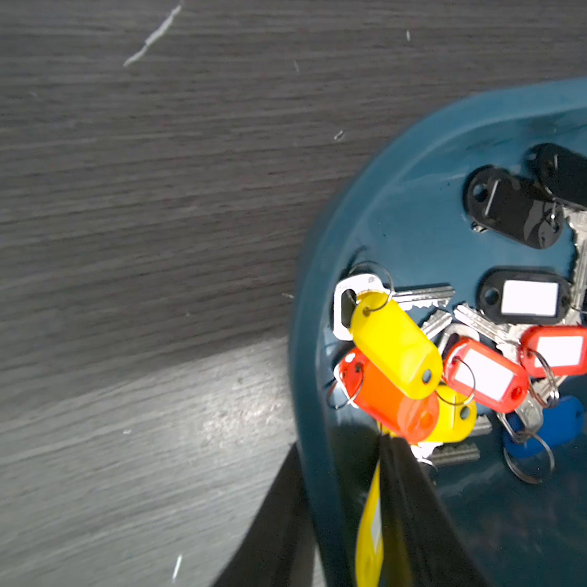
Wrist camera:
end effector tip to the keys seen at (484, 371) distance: 7.1 centimetres.
